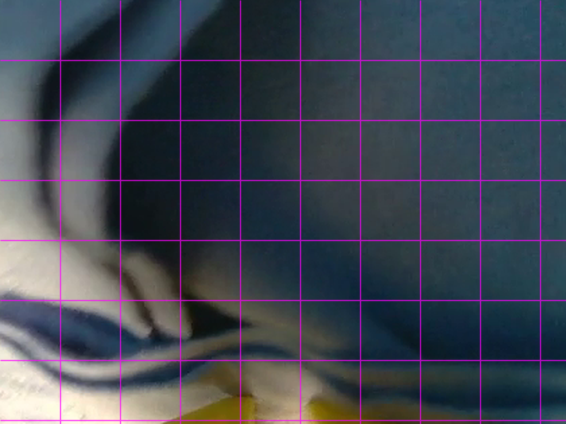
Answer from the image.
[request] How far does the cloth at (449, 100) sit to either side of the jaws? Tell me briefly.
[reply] 17 mm right.
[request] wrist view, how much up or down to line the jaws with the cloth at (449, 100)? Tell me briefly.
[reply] Looks like 60 mm up.
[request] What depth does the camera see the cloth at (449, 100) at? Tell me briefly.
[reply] Approximately 55 mm.
